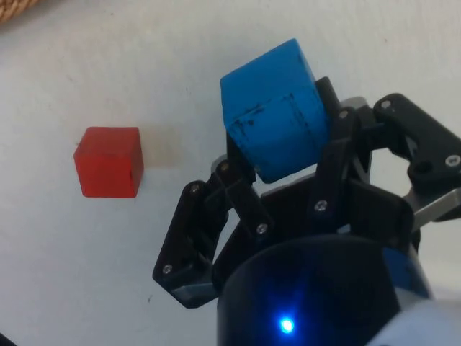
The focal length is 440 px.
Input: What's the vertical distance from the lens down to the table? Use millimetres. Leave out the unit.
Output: 365
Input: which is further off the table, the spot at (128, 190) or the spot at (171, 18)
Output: spot at (128, 190)
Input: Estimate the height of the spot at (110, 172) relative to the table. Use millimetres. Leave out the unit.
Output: 50
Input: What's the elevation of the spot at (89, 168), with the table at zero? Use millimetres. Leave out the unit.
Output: 50
